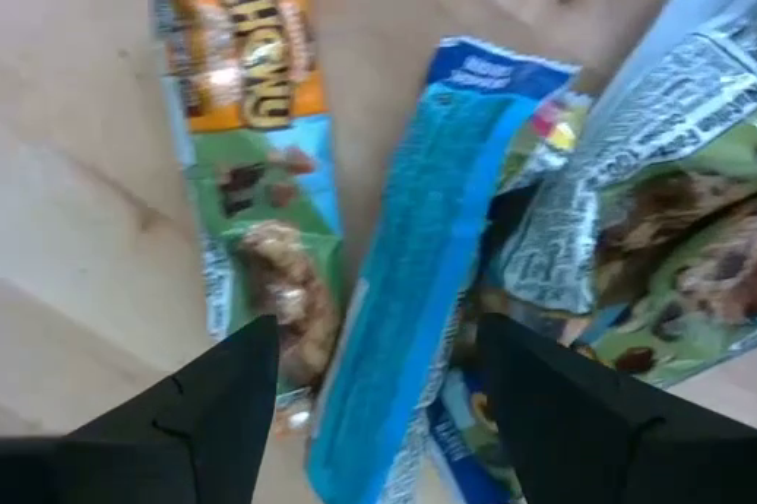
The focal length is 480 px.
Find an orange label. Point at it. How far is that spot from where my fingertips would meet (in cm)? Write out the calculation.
Where the fingertips would meet: pixel (390, 340), depth ≈ 10.9 cm
Orange label: pixel (256, 86), depth ≈ 10.4 cm
Ahead = object depth - fingertip depth = 10.4 - 10.9 = -0.5 cm
Right of the fingertips ≈ -3.0 cm
Down from the fingertips ≈ -5.6 cm
Straight-line distance = √(ahead² + right² + down²) = √((-0.5)² + (-3.0)² + (-5.6)²) = 6.4 cm
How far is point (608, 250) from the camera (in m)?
0.108
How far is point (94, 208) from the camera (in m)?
0.133
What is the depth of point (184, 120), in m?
0.103
